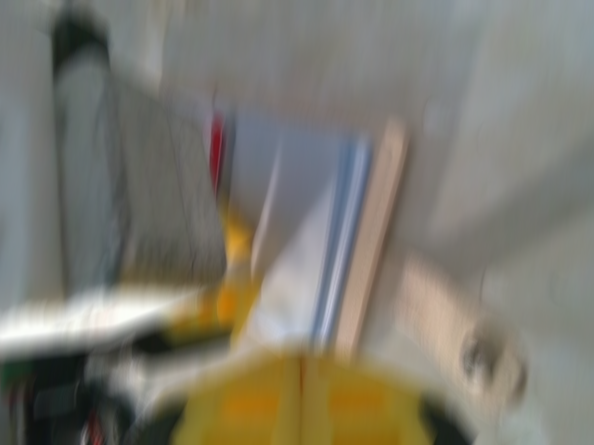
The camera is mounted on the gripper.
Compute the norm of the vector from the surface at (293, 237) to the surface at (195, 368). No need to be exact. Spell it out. one hundred thirty-three millimetres
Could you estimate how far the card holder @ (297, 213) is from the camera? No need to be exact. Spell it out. one hundred fifty millimetres
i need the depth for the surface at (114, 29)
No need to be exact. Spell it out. two hundred thirty-three millimetres
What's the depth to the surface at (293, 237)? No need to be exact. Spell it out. one hundred fifty-three millimetres
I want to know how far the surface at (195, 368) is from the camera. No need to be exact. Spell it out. two hundred thirty-two millimetres
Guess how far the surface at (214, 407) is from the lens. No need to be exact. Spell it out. sixty-four millimetres
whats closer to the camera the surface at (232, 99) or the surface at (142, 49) the surface at (232, 99)
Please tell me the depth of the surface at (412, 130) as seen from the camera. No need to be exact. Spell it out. one hundred eighteen millimetres
